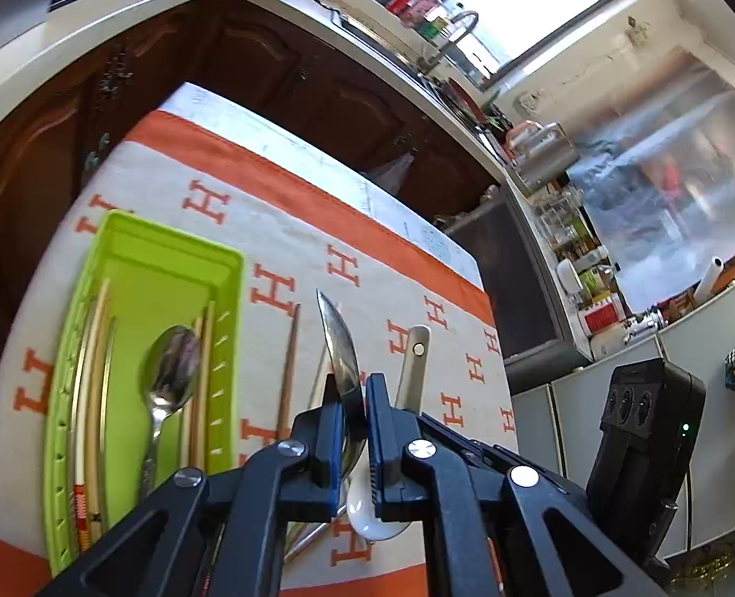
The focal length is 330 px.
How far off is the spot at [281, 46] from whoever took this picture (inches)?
Roughly 25 in from the viewpoint.
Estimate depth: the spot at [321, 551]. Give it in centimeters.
Its depth is about 22 cm.
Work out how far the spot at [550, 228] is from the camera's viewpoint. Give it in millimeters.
Somewhere near 1044 mm.
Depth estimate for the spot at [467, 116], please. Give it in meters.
Approximately 1.06 m.
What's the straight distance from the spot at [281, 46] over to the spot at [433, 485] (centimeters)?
It's about 92 cm.
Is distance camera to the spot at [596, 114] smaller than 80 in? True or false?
true
